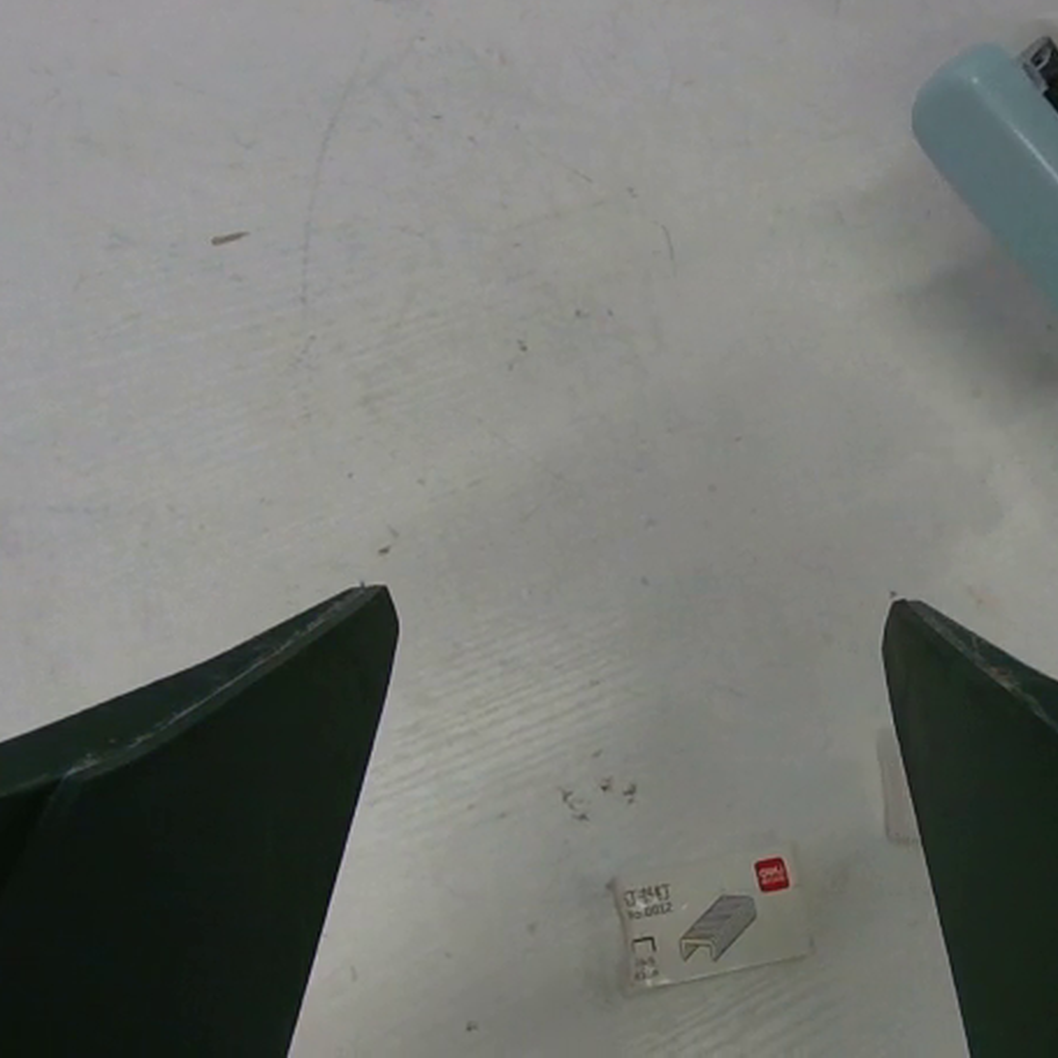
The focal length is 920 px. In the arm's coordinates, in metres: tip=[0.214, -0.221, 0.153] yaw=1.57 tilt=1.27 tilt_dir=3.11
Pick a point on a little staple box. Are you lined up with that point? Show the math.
Little staple box: pixel (715, 931)
Where the gripper would land if lowered straight down: (599, 736)
Offset right in the image: about 0.033 m
Offset up in the image: about -0.053 m
Image right, in the arm's axes = (cos(yaw), sin(yaw)) = (cos(1.57), sin(1.57)) = (0.001, 1.000)
Image up, in the arm's axes = (-sin(yaw), cos(yaw)) = (-1.000, 0.001)
Move = offset right * image right + offset up * image up = 0.033 * (0.001, 1.000) + (-0.053) * (-1.000, 0.001) = (0.053, 0.033) m
New position = tip + move = (0.214, -0.221) + (0.053, 0.033) = (0.267, -0.188) m
Length of the move = sqrt(0.053^2 + 0.033^2) = 0.062 m
Lined up (within 0.02 m)? 0.062 >= 0.02, so no
